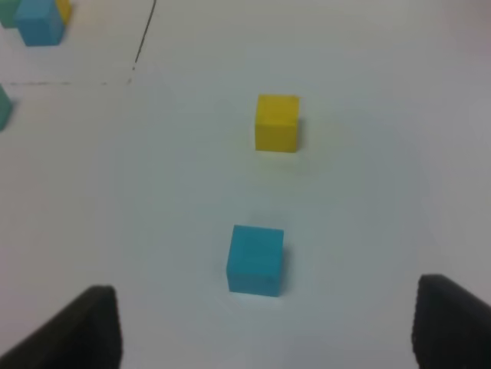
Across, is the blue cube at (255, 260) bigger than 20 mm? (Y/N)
Y

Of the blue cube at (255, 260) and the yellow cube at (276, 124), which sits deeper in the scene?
the yellow cube

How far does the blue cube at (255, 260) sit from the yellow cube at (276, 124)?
145 mm

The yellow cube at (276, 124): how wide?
39 mm

